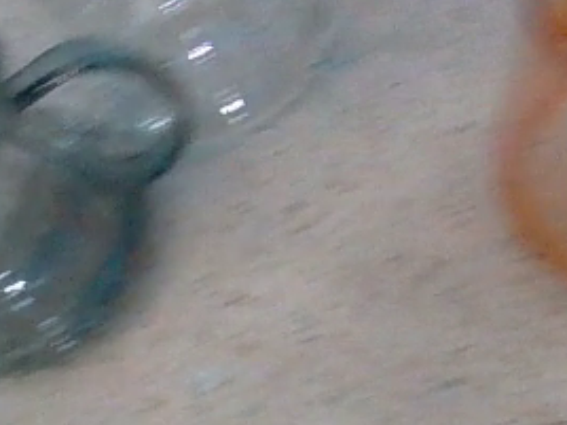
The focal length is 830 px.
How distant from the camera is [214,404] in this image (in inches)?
10.75

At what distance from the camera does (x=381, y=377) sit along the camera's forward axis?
26.0 cm

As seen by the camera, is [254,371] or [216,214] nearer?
[254,371]

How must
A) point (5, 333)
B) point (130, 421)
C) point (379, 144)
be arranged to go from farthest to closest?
point (379, 144), point (130, 421), point (5, 333)

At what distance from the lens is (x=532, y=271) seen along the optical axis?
0.862ft

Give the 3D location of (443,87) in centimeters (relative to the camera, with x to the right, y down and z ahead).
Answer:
(5.5, -4.2, 30.6)

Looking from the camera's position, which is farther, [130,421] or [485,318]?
[130,421]

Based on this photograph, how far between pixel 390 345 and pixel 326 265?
0.037 metres

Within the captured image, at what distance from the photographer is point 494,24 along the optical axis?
31.2 cm

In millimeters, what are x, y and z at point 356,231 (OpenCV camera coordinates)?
(24, 7, 288)

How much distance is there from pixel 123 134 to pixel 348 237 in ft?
0.295

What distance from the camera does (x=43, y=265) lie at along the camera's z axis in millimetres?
254

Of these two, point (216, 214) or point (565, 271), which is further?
point (216, 214)

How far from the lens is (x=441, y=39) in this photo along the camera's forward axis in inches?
12.44

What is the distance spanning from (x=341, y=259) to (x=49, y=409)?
0.391 ft

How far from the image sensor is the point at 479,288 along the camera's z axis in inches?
10.44

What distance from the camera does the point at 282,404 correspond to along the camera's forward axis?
26.6 centimetres

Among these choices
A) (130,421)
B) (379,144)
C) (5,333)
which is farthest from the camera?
(379,144)

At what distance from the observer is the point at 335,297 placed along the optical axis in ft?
0.916

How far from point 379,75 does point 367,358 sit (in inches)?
4.31

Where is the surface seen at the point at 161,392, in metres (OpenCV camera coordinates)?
(-0.042, 0.062, 0.282)

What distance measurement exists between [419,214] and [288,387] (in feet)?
0.236

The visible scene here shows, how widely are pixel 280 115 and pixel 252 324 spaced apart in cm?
8.5
